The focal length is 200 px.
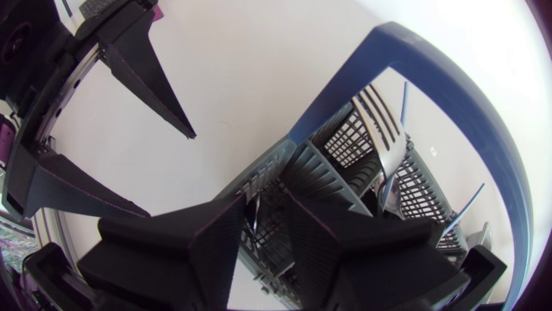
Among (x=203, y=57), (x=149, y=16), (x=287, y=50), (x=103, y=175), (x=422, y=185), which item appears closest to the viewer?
(x=149, y=16)

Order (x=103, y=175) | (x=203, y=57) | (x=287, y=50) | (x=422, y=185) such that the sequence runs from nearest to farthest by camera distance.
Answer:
(x=422, y=185) < (x=103, y=175) < (x=203, y=57) < (x=287, y=50)

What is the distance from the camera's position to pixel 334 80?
0.064m

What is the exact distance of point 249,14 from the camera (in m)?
0.360

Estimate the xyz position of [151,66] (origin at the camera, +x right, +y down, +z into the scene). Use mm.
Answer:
(-61, -41, 83)

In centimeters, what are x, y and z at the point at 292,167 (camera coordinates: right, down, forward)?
(1.9, 1.7, 15.0)

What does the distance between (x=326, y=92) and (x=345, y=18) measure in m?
0.493

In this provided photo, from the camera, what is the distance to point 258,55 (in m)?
0.308

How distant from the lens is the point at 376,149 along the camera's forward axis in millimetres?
78

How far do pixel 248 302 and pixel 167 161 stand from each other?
19.8cm

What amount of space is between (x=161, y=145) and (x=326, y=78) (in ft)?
0.895

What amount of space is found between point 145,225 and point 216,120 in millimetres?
218

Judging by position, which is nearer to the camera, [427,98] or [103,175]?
[103,175]

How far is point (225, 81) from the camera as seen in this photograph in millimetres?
279

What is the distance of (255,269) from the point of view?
3.61 inches

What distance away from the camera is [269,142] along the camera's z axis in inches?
9.81

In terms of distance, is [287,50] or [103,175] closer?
[103,175]

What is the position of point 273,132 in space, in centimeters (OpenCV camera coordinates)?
(0.7, -1.7, 25.5)

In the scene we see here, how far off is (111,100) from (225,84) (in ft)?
0.670

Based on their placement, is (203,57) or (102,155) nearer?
(102,155)

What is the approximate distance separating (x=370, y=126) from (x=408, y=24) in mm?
585

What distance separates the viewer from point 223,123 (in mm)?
253

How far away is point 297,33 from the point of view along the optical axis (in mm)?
347
